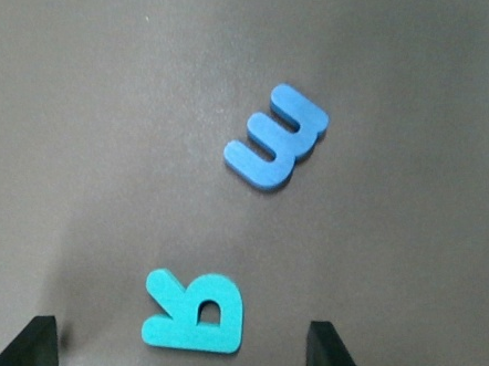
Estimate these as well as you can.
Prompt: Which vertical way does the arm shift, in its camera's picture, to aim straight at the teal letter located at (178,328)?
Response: up

